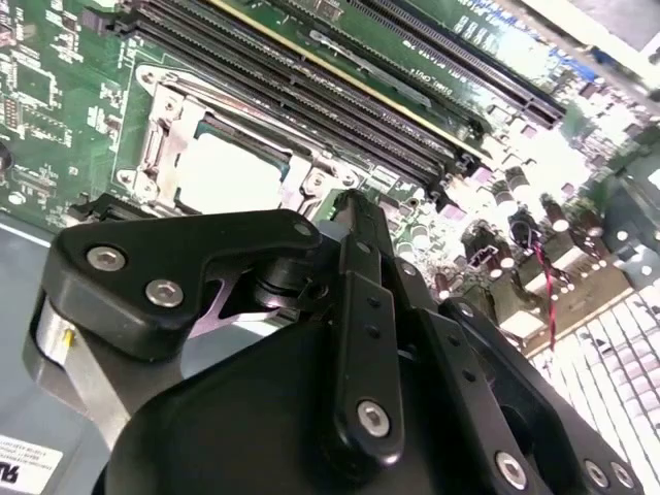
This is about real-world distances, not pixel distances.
- line length the spot at pixel 624,376 to the spot at pixel 30,434: 33.2 cm
- the spot at pixel 624,376-the spot at pixel 216,70 closer to camera: The spot at pixel 216,70
- farthest of the spot at pixel 30,434 and the spot at pixel 321,306: The spot at pixel 30,434
